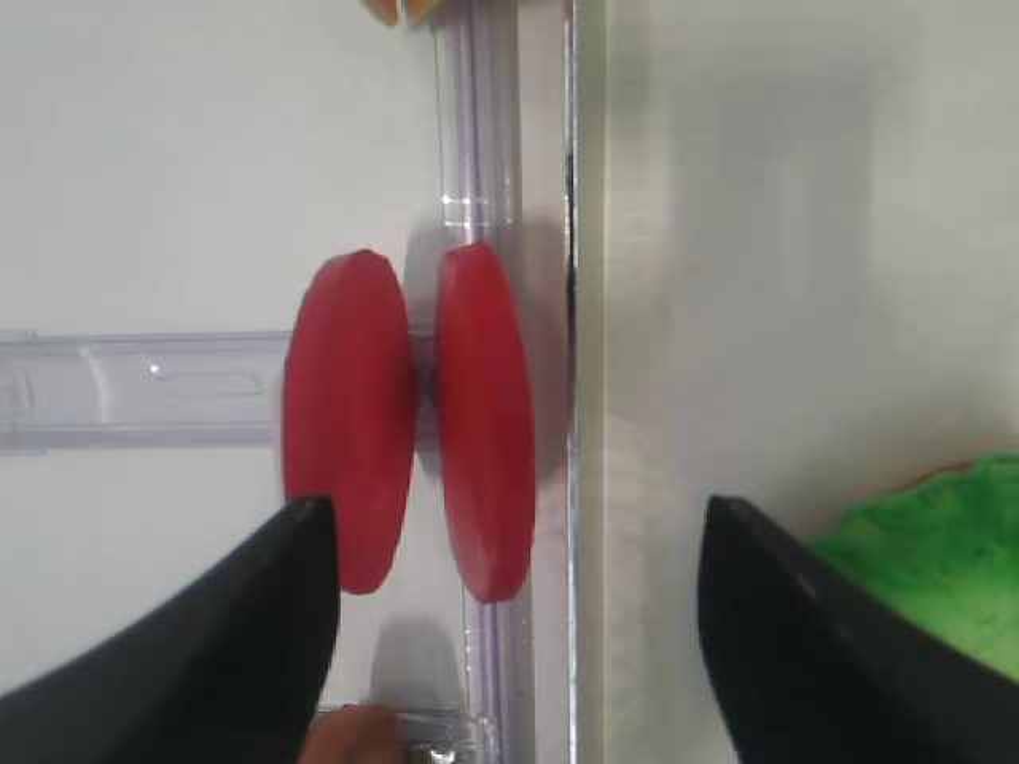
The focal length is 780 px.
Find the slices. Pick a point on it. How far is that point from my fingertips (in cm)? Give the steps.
Where the fingertips would meet: at (517, 526), depth ≈ 12.1 cm
Slices: at (486, 417), depth ≈ 15.3 cm
Ahead = object depth - fingertip depth = 15.3 - 12.1 = 3.2 cm
Right of the fingertips ≈ -0.6 cm
Down from the fingertips ≈ -1.4 cm
Total distance = sqrt(ahead^2 + right^2 + down^2) = sqrt(3.2^2 + (-0.6)^2 + (-1.4)^2) = 3.5 cm
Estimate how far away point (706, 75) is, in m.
0.20
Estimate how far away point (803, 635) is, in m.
0.08
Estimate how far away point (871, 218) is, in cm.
20.8
